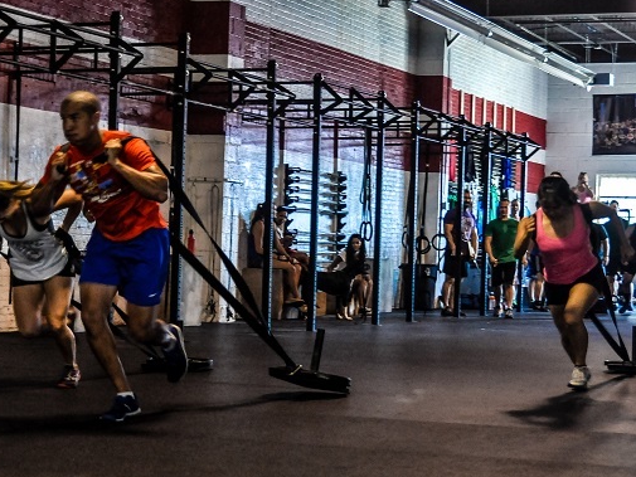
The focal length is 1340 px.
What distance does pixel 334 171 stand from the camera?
20.6 metres

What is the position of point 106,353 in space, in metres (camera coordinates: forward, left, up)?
(6.79, 1.07, -0.58)

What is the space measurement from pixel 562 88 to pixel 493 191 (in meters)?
5.48

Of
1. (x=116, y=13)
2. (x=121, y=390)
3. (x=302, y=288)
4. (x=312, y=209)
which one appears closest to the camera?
(x=121, y=390)

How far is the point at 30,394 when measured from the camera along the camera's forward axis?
825cm

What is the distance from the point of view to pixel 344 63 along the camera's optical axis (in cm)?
2089

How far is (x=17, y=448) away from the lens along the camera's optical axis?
6.01 m

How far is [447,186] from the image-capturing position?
2452 centimetres

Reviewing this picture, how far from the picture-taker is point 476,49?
2617 cm

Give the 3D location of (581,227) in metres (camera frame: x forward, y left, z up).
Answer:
(9.33, -1.84, 0.08)

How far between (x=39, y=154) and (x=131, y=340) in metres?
7.19

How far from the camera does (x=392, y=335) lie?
48.9 feet

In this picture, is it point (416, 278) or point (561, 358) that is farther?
point (416, 278)

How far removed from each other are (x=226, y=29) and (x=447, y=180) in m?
8.59

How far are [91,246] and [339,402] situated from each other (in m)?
2.00

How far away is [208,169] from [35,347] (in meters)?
5.60

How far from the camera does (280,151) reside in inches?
752

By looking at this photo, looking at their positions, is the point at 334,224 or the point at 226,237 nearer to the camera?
the point at 226,237

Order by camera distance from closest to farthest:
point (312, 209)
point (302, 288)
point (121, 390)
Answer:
point (121, 390) < point (312, 209) < point (302, 288)

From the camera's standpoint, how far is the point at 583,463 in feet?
19.5

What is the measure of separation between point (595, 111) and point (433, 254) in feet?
26.8

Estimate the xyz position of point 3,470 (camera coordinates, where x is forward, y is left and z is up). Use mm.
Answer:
(5423, 1272, -936)

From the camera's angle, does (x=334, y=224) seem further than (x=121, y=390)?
Yes
